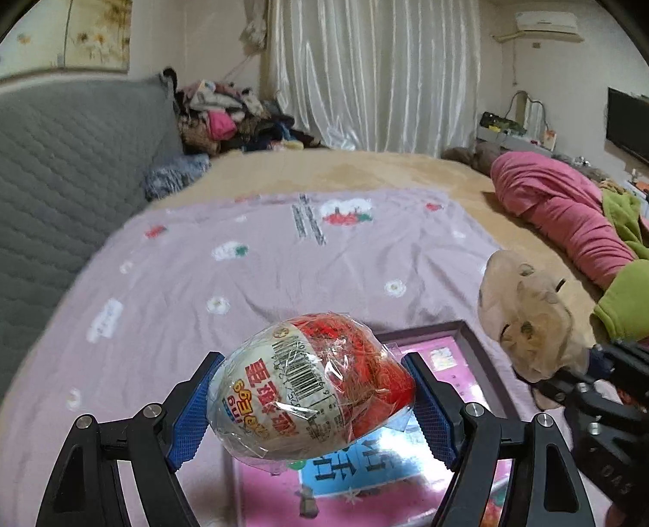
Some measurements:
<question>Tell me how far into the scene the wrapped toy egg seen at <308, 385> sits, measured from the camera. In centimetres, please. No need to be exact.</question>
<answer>approx. 7cm</answer>
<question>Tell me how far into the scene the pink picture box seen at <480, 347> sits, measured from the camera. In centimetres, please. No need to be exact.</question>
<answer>approx. 29cm</answer>
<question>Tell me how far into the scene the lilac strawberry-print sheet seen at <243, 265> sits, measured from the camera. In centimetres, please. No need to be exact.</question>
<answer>approx. 46cm</answer>
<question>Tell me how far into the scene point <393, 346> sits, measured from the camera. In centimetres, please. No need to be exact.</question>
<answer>approx. 32cm</answer>
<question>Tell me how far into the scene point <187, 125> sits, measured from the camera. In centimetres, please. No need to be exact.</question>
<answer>approx. 129cm</answer>
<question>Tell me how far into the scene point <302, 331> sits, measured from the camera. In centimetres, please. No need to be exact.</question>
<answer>approx. 9cm</answer>
